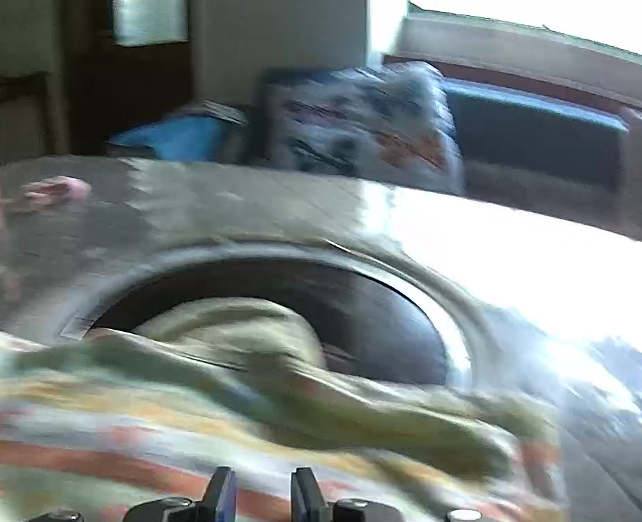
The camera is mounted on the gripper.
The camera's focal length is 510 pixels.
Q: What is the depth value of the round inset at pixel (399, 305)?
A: The round inset at pixel (399, 305) sits about 34.4 cm away.
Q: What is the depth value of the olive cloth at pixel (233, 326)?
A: The olive cloth at pixel (233, 326) sits about 27.2 cm away.
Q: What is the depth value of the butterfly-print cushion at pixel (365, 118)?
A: The butterfly-print cushion at pixel (365, 118) sits about 163.1 cm away.
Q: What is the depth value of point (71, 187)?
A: Point (71, 187) sits about 53.0 cm away.
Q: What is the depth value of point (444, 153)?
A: Point (444, 153) sits about 161.7 cm away.
